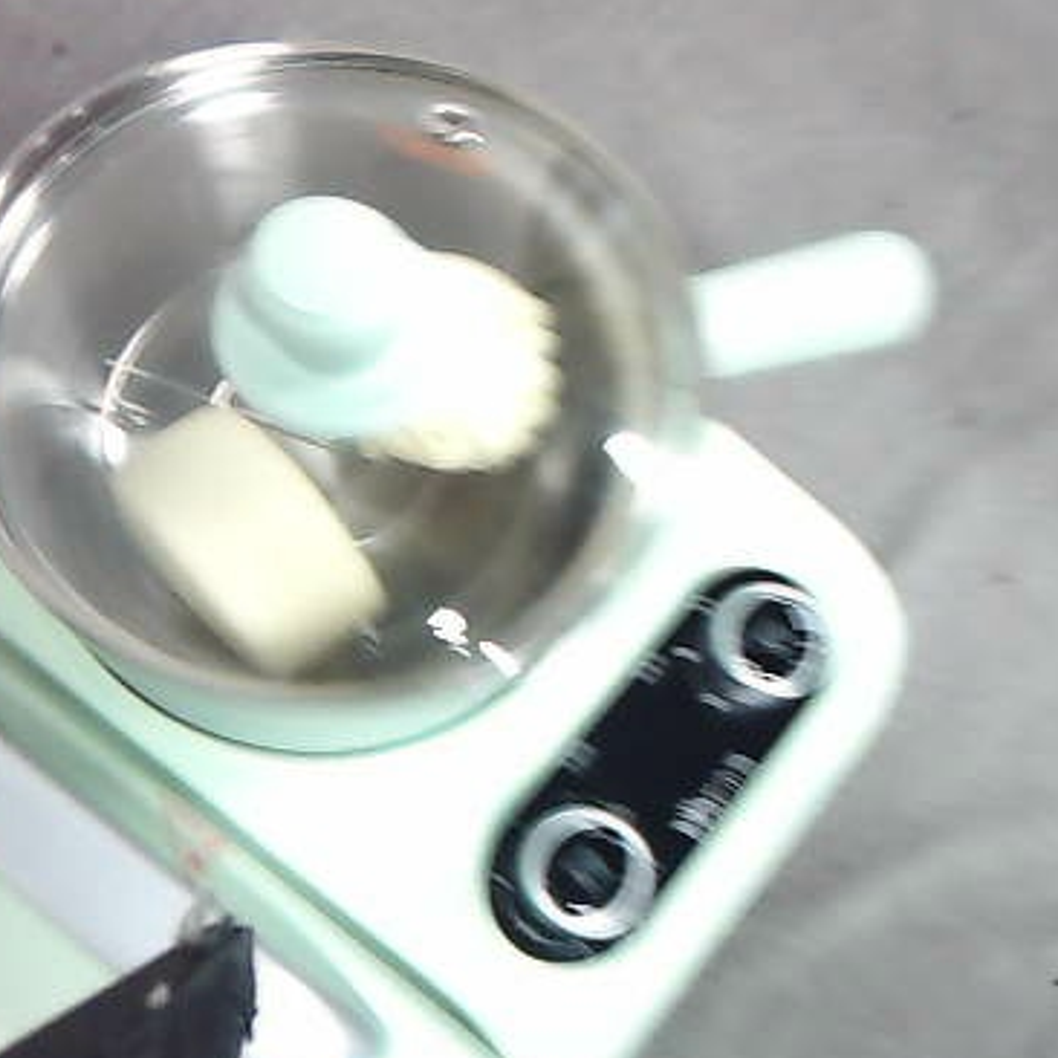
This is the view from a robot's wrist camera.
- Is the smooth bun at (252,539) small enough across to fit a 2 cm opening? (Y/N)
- N
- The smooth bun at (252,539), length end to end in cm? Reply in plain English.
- It's about 6.4 cm long.
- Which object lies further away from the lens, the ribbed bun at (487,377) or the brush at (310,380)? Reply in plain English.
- The ribbed bun is the farther one.
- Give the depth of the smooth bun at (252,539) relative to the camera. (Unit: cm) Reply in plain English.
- Roughly 29.0 cm.
